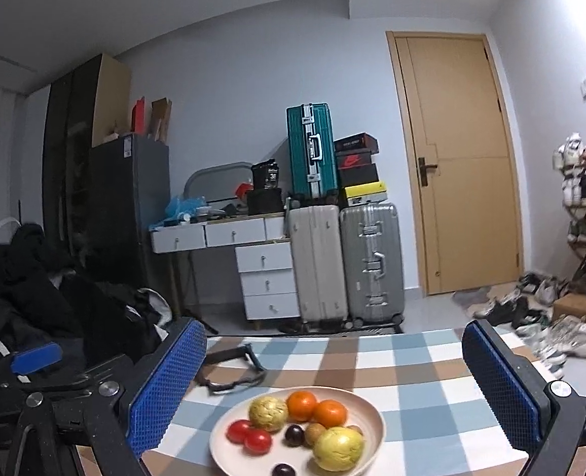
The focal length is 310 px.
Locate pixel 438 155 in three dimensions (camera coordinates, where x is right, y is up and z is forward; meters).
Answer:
(1.244, 0.725, 2.423)

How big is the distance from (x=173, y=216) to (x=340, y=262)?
134.6cm

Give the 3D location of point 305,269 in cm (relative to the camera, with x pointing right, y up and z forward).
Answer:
(8.3, -21.7, 210.7)

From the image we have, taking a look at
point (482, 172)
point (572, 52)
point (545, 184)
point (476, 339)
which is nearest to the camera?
point (476, 339)

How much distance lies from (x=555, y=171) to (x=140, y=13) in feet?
13.36

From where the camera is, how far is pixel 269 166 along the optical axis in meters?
2.14

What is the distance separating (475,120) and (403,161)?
2.803 ft

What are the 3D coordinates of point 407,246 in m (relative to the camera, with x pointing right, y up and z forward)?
(0.958, -0.069, 2.483)

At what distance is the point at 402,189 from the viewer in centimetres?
248.0

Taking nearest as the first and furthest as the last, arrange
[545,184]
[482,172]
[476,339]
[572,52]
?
1. [476,339]
2. [572,52]
3. [545,184]
4. [482,172]

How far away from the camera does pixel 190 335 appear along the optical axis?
0.336 ft

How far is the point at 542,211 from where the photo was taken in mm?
2006

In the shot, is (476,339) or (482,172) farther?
(482,172)

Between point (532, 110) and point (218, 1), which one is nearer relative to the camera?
point (532, 110)

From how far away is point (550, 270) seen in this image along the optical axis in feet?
6.18

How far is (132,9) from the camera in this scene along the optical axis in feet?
7.07

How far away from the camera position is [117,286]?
42.16 inches

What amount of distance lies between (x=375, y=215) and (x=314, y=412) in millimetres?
1761

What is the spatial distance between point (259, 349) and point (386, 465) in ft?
1.45

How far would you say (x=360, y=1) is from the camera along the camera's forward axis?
2270mm

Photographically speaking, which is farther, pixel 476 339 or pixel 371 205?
pixel 371 205

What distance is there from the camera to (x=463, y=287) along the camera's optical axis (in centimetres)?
238.8

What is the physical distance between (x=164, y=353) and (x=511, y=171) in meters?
3.07
